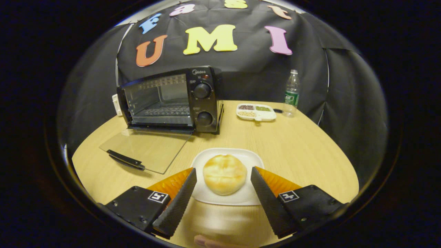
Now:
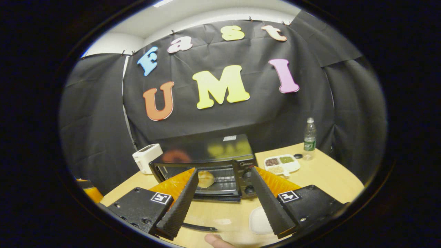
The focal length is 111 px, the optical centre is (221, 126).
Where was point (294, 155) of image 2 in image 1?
[273, 109]
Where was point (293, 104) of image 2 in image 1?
[282, 65]
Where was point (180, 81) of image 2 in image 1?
[173, 34]
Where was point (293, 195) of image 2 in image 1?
on the gripper
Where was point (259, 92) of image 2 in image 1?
[248, 46]
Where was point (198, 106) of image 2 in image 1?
[184, 52]
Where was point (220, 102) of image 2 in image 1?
[207, 49]
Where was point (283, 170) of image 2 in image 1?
[256, 116]
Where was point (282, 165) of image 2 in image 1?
[256, 112]
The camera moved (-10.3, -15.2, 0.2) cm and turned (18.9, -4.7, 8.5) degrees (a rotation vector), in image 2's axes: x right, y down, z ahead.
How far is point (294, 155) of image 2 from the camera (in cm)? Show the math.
In image 1: (273, 109)
Lens distortion: too large to triangulate
Depth ≈ 50.3 cm
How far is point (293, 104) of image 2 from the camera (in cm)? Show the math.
In image 1: (282, 65)
Lens distortion: too large to triangulate
Depth ≈ 64.0 cm
